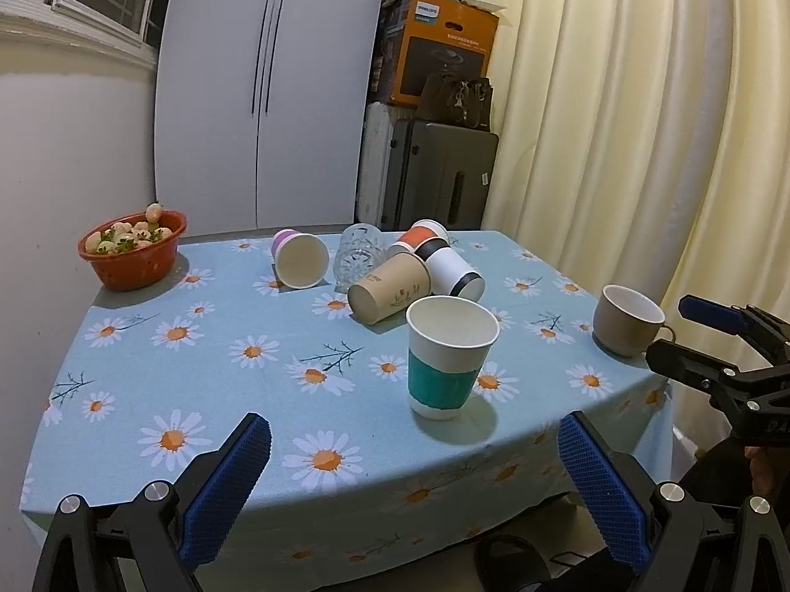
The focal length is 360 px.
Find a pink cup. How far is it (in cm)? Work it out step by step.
Location: (298, 259)
Edge pixels: (291, 289), (305, 233)
Apparent size = √((305 − 291)² + (289 − 233)²) = 58 px
Physical size ≈ 7.6 cm
Distance from the camera = focal length × physical size / apparent size = 360 × 7.6 / 58 = 47.2 cm
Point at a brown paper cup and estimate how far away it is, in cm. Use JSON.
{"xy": [390, 288], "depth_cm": 40.8}
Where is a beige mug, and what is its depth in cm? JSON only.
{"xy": [627, 319], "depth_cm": 40.2}
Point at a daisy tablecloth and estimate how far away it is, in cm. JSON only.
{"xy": [240, 393], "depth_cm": 29.7}
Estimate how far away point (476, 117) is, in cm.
127.8
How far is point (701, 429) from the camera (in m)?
0.809
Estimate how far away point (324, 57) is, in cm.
129.0
